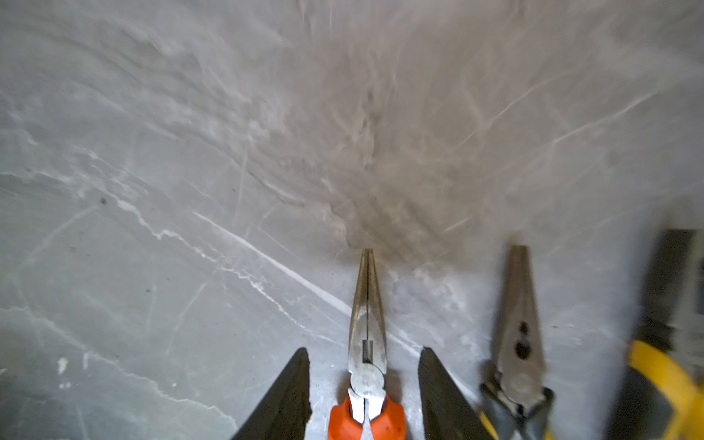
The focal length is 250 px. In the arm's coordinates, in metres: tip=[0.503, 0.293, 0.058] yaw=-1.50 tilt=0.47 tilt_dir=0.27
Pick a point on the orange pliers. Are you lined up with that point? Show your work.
Orange pliers: pixel (366, 305)
Going straight down, the gripper lands at: (366, 328)
Error right in the picture ≈ 0.000 m
Error up in the picture ≈ 0.011 m
Picture right, in the arm's axes = (cos(yaw), sin(yaw)) = (cos(-1.50), sin(-1.50)) = (0.071, -0.997)
Picture up, in the arm's axes = (-sin(yaw), cos(yaw)) = (0.997, 0.071)
Move = error right * picture right + error up * picture up = 0.000 * (0.071, -0.997) + 0.011 * (0.997, 0.071) = (0.011, 0.001) m
New position = tip + move = (0.503, 0.293) + (0.011, 0.001) = (0.514, 0.294) m
Distance to move = sqrt(0.011^2 + 0.001^2) = 0.011 m
Lined up (within 0.02 m)? 0.011 < 0.02, so yes
